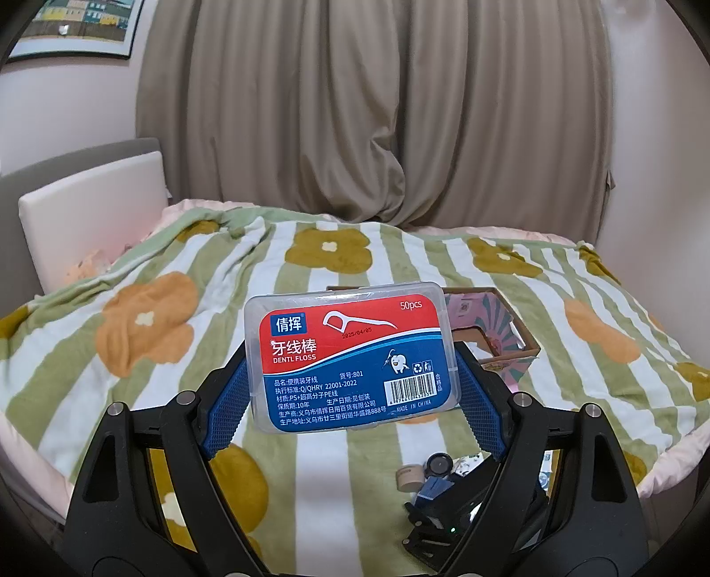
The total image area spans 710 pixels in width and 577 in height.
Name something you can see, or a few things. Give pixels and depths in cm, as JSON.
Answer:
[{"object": "floss case", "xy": [351, 357], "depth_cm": 8.9}]

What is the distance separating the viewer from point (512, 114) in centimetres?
86.0

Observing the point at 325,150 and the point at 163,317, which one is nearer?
the point at 163,317

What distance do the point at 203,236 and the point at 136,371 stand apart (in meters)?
0.39

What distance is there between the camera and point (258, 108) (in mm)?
864

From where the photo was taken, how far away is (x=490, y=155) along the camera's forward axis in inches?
38.14

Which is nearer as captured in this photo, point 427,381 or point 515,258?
point 427,381

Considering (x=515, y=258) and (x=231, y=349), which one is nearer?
(x=231, y=349)

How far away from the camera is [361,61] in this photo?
0.74m

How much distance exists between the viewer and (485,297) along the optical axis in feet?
1.55

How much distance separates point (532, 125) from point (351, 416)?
4.210ft

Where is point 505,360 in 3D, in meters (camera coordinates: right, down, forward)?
(0.209, 0.123, 0.324)

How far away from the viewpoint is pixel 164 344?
41.8 centimetres

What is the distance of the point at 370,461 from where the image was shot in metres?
0.29

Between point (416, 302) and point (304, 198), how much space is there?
1.05m

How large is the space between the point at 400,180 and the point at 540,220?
720mm

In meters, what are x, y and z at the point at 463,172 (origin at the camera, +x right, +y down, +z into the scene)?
(0.438, -0.404, 0.999)

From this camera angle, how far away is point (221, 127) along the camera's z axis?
2.942 ft
